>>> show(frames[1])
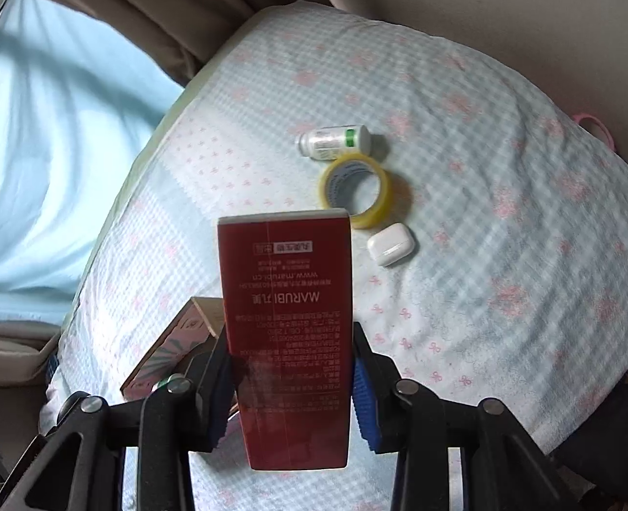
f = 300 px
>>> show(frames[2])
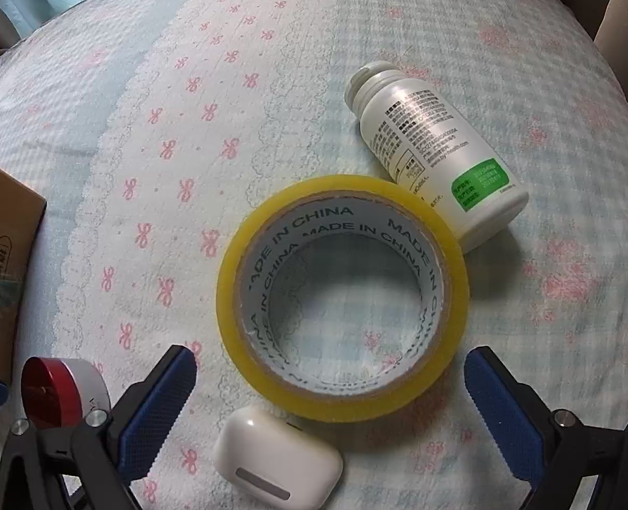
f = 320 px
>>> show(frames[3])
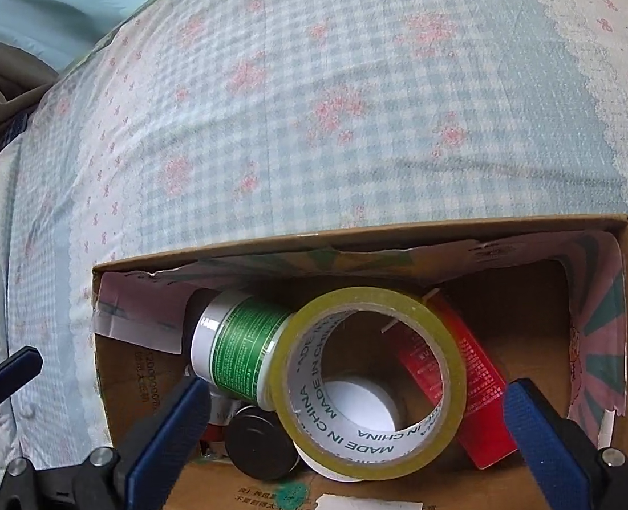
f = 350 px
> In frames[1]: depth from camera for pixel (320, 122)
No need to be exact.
Somewhere near 458 millimeters.
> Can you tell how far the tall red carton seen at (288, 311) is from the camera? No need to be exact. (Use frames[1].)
Maybe 94 millimeters.
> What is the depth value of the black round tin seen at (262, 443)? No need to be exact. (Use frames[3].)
The camera is 206 millimeters from the black round tin seen at (262, 443).
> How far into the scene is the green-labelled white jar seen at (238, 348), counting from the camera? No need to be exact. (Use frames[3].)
It's roughly 196 millimeters from the lens.
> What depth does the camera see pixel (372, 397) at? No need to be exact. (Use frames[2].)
About 101 millimeters.
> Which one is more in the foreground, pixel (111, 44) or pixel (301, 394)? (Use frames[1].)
I'd say pixel (301, 394).
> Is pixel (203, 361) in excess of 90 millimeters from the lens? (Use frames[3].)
Yes.
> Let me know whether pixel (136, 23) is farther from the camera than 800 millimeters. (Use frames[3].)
No.
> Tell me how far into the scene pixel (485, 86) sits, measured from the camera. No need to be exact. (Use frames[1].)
The depth is 339 millimeters.
